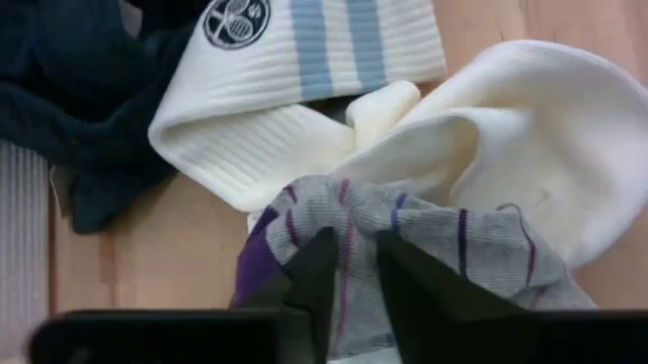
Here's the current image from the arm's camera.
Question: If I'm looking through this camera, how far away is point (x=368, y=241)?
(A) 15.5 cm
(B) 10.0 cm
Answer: (B) 10.0 cm

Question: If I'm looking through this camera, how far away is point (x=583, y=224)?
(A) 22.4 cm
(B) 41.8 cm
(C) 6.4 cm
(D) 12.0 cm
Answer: (D) 12.0 cm

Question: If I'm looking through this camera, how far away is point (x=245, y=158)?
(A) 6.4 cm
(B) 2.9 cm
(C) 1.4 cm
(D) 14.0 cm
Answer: (D) 14.0 cm

